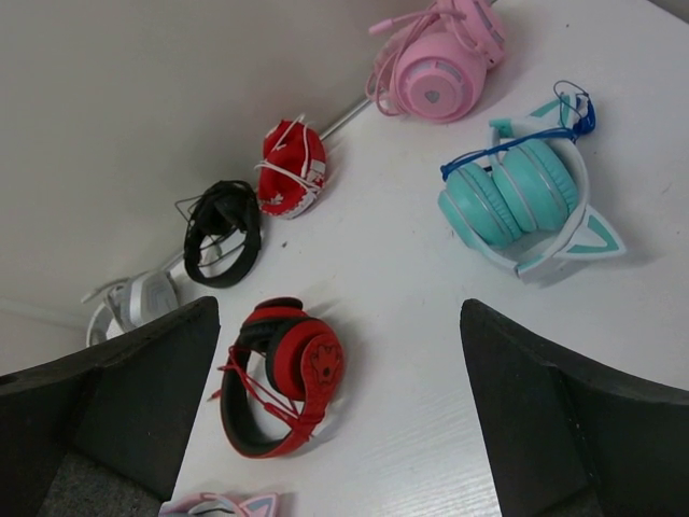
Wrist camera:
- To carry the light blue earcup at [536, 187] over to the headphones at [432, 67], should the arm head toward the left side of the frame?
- Yes
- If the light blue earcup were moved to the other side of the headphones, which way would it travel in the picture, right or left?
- Left
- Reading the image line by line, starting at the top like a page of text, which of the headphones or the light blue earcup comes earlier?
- The headphones
